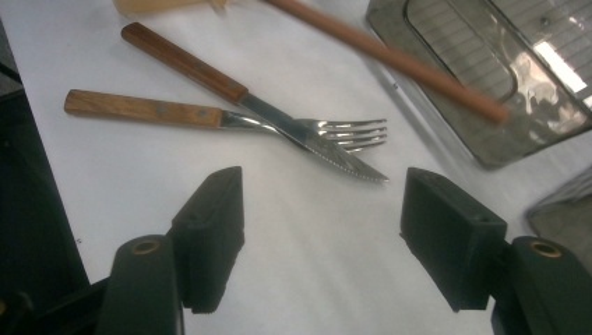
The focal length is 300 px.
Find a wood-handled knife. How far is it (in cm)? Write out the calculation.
Pixel: (138, 35)
Opposite edges: (125, 27), (379, 181)
Size in pixels = √((379 - 125)² + (181 - 27)²) = 297 px
Physical size ≈ 20.0 cm
Depth = focal length · physical size / size in pixels = 300 · 20.0 / 297 = 20.2 cm
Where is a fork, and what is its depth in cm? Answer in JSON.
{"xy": [358, 136], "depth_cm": 20.2}
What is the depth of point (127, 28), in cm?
20.7
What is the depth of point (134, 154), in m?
0.19
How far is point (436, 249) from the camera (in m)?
0.08
